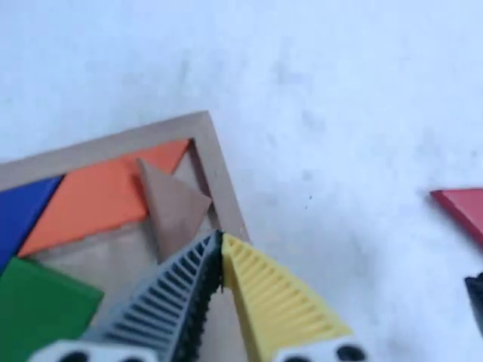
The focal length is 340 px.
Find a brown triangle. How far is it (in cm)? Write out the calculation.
Position in the image: (174, 207)
Edge pixels: (149, 210), (207, 196)
Size in pixels = sqrt((207 - 149)^2 + (210 - 196)^2) = 60 px
Real size: about 2.6 cm
Distance from the camera = focal length * real size / size in pixels = 340 * 2.6 / 60 = 14.7 cm
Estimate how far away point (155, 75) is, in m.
0.155
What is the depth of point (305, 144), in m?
0.163
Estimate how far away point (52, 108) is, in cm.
14.6
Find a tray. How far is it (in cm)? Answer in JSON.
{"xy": [219, 177], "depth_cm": 14.9}
